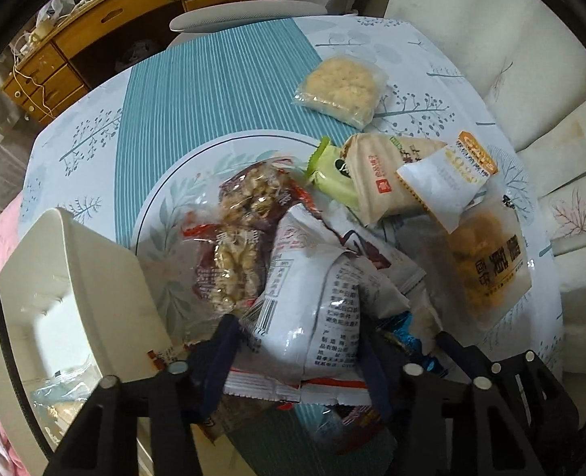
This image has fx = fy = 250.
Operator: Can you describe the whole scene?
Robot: Many small wrapped snacks are heaped on a surface with blue stripes and leafy patterns. A white container is at the lower left, and black gripper parts reach in from the bottom. Part of a brown wooden item is visible at the upper left.
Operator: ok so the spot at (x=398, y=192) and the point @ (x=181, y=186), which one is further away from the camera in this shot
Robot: The point @ (x=181, y=186).
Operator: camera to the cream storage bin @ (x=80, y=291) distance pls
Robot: Roughly 8.1 centimeters.
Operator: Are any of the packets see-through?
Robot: Yes, some of the packets are clear plastic.
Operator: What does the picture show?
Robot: It shows a pile of wrapped snacks on a blue and white patterned surface, with black gripper parts at the bottom edge.
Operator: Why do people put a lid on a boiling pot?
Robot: A lid traps heat, so the water boils faster.
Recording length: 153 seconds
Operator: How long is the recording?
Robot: The recording is 153 seconds long.
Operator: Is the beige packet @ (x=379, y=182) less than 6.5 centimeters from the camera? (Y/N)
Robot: N.
